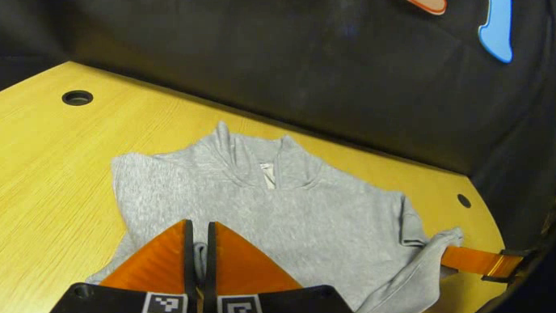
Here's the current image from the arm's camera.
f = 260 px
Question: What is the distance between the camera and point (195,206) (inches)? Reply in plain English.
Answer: Looking through the camera, point (195,206) is about 8.8 in away.

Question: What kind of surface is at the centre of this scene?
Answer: It is a yellow tabletop with a wood-like appearance.

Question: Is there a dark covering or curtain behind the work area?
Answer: Yes, a dark covering hangs behind the work area.

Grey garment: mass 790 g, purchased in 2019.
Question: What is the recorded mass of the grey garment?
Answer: The recorded mass of the grey garment is 790 g.

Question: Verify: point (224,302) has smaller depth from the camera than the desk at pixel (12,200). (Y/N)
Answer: Y

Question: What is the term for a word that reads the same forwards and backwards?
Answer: Such a word is called a palindrome.

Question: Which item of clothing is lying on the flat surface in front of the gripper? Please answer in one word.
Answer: Sweatshirt

